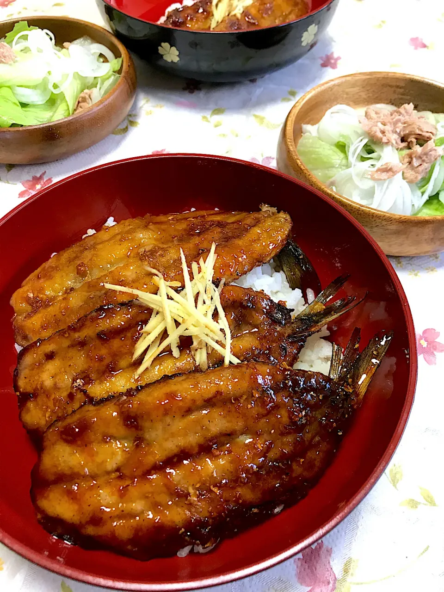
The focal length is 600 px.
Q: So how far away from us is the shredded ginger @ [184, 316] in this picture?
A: approximately 22.7 centimeters
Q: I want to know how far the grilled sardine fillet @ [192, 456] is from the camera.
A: approximately 20.9 centimeters
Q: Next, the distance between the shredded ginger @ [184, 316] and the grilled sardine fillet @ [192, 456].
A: approximately 5.1 centimeters
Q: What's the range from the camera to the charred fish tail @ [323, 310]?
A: approximately 25.7 centimeters
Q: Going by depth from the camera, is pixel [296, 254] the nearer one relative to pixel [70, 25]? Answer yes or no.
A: yes
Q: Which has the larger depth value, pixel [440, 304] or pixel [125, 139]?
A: pixel [125, 139]
